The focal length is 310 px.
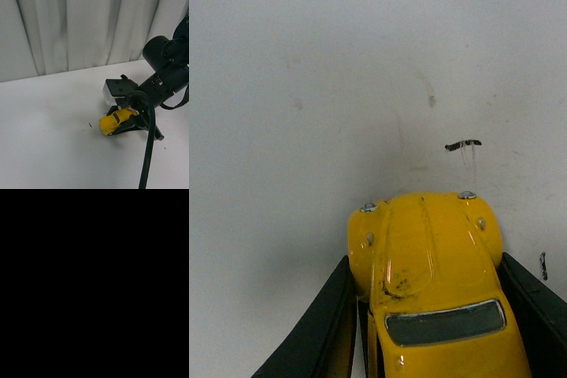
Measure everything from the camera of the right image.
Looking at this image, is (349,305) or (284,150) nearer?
(349,305)

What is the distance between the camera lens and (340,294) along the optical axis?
3.11 inches

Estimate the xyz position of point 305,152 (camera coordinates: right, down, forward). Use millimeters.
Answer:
(-26, -13, 116)

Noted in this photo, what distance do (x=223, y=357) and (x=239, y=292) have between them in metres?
0.02

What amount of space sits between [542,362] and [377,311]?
0.133ft

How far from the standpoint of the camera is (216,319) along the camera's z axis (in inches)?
4.00

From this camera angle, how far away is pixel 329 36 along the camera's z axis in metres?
0.13

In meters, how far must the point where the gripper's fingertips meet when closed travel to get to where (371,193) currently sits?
0.03

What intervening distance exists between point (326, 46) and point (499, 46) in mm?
71

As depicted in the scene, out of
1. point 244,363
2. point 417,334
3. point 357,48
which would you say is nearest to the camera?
point 417,334

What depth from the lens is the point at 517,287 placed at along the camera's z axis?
0.262 feet

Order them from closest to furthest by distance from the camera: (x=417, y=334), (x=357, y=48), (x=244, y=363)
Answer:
(x=417, y=334)
(x=244, y=363)
(x=357, y=48)

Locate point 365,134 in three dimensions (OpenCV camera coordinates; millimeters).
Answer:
(-5, -21, 118)

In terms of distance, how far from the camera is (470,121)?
0.12 m

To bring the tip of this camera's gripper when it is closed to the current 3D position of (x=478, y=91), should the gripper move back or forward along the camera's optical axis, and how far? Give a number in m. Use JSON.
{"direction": "forward", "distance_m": 0.023}

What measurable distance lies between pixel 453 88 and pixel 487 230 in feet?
0.20

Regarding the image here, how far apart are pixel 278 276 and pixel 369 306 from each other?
0.04 m

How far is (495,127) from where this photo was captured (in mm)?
120

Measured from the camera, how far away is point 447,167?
116mm

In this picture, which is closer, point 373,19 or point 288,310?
point 288,310

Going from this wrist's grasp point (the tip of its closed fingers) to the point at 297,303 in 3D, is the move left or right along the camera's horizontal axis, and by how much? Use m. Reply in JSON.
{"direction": "left", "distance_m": 0.037}

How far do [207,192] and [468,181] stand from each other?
0.09m

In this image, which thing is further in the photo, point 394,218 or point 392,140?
point 392,140

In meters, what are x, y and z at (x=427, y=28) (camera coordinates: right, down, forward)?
(0.021, -0.067, 0.130)

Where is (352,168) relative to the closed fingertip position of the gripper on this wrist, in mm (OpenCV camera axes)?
(-20, -31, 15)

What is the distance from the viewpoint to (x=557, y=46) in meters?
0.13

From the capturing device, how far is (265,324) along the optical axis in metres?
0.10
